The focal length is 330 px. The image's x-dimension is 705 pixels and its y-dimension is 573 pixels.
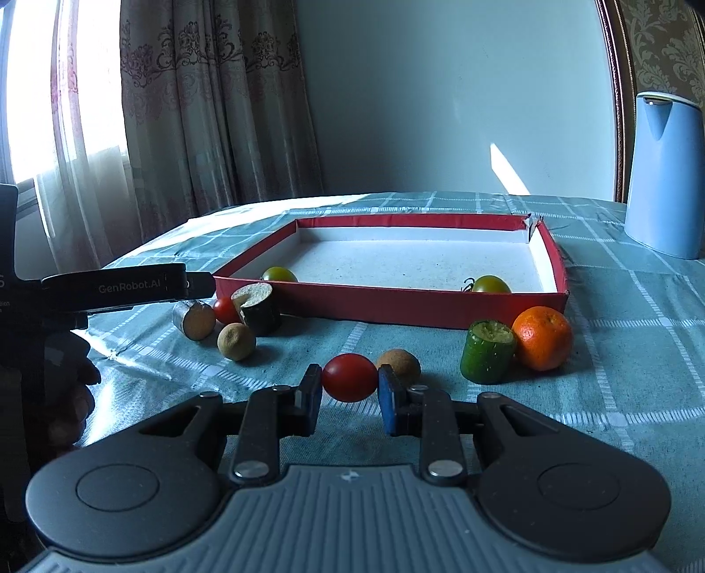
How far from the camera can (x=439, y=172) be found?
43.61 inches

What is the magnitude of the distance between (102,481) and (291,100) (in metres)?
1.48

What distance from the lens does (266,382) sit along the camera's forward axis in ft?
0.68

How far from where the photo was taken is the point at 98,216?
2.444 ft

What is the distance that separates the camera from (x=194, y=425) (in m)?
0.07

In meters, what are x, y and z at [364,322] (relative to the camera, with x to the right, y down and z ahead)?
(0.012, 0.022, 0.257)

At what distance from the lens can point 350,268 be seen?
34.7 centimetres

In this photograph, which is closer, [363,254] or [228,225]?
[363,254]

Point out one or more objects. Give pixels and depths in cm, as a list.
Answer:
- tablecloth (617, 375): 15.6 cm
- red tray (397, 304): 23.6 cm

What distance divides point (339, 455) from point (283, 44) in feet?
5.06

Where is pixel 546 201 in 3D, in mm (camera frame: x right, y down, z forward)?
(374, -178, 530)

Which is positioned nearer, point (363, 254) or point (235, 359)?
point (235, 359)

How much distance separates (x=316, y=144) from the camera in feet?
4.39

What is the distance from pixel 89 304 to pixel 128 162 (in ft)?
3.02

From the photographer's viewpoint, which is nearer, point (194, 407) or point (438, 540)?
point (438, 540)

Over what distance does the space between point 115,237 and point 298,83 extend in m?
0.97

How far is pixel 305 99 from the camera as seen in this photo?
49.02 inches

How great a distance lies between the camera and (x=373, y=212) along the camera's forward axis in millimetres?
543
